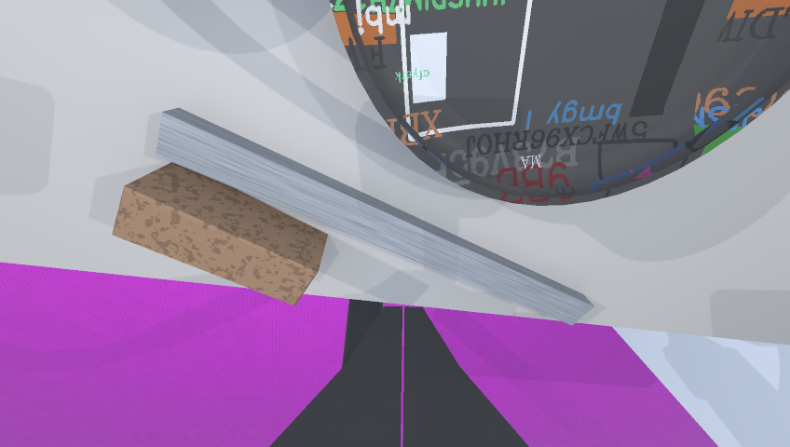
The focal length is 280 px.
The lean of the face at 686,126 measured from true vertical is 61 deg.
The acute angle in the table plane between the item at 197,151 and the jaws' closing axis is 29 deg.
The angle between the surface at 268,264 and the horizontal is 0 deg.
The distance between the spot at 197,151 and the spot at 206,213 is 0.9 inches.
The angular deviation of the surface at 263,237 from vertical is 0 deg.
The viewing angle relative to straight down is 30 deg.
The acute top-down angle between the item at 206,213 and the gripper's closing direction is 34 deg.
